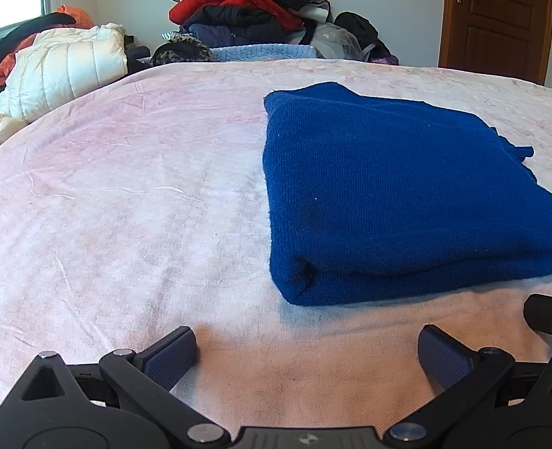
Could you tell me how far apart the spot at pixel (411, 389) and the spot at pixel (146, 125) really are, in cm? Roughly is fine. Somewhere around 38 cm.
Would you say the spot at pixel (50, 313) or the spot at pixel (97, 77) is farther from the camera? Farther: the spot at pixel (97, 77)
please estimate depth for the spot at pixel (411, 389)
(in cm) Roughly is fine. About 12 cm from the camera.
